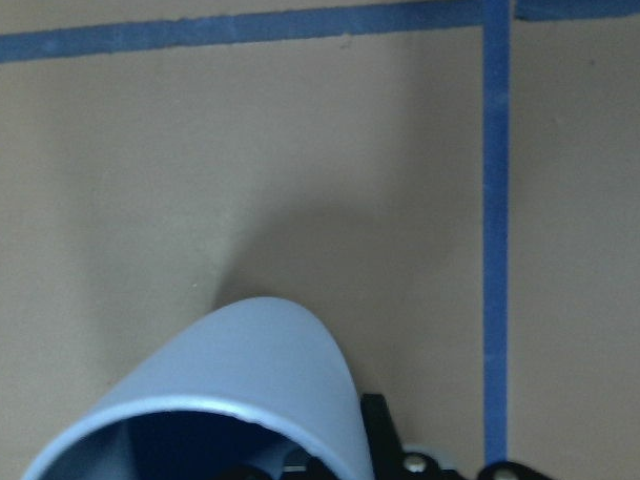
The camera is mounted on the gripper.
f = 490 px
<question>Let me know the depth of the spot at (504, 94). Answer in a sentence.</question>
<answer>The distance from the camera to the spot at (504, 94) comes out to 0.184 m.</answer>
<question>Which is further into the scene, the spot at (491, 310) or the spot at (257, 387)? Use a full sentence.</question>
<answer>Depth comparison of the spot at (491, 310) and the spot at (257, 387): the farther is the spot at (491, 310).</answer>
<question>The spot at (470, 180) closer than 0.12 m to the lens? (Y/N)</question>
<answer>N.</answer>
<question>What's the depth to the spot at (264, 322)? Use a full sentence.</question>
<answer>The picture puts the spot at (264, 322) at a depth of 0.163 m.</answer>
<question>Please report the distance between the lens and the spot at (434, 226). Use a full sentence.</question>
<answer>The z-distance from the camera to the spot at (434, 226) is 0.194 m.</answer>
